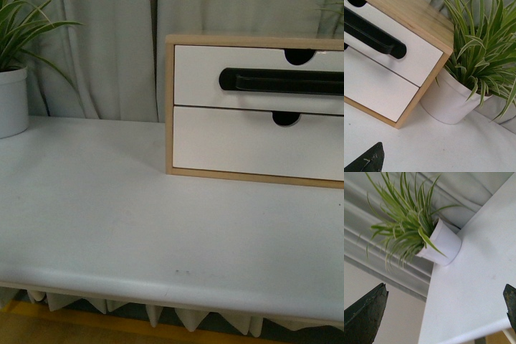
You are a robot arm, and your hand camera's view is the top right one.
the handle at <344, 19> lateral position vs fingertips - left 6.2 in
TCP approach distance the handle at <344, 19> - 9.3 in
